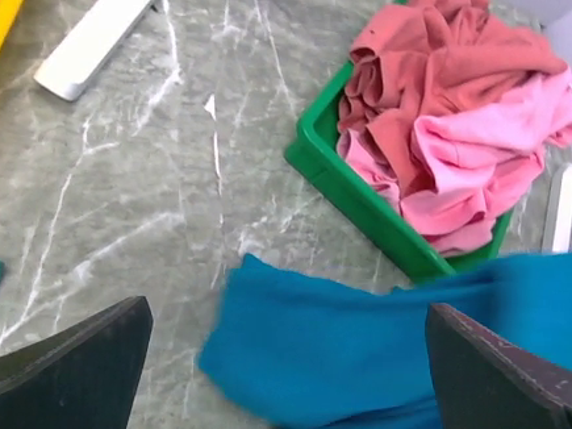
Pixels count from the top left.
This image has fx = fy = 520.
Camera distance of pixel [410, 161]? 50 cm
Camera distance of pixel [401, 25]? 50 cm
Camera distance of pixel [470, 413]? 11 cm
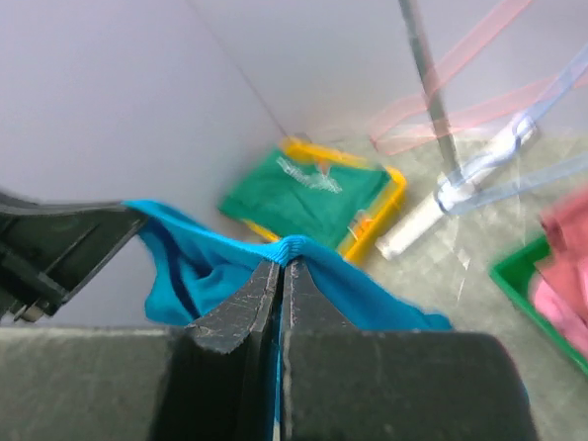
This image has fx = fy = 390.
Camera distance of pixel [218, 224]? 96 cm
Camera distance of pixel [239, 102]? 97 cm
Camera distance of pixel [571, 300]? 48 cm
